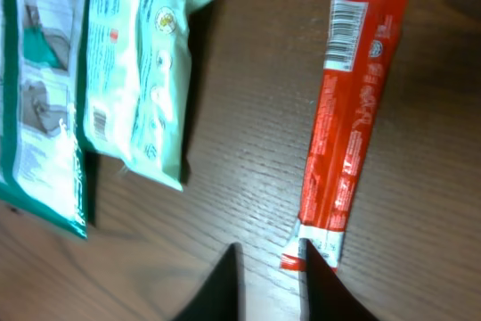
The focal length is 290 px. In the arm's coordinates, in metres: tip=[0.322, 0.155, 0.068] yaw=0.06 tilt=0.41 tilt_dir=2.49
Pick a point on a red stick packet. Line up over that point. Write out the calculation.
Red stick packet: pixel (364, 20)
Where the gripper would land: (303, 201)
Error right in the image ≈ 0.027 m
Error up in the image ≈ 0.093 m
Image right, in the arm's axes = (cos(yaw), sin(yaw)) = (cos(0.06), sin(0.06)) = (0.998, 0.060)
Image up, in the arm's axes = (-sin(yaw), cos(yaw)) = (-0.060, 0.998)
Move = error right * image right + error up * image up = 0.027 * (0.998, 0.060) + 0.093 * (-0.060, 0.998) = (0.021, 0.094) m
Goal = tip + move = (0.322, 0.155) + (0.021, 0.094) = (0.343, 0.249) m
Distance to move = sqrt(0.021^2 + 0.094^2) = 0.096 m
Lined up already (within 0.02 m)? 0.096 >= 0.02, so no
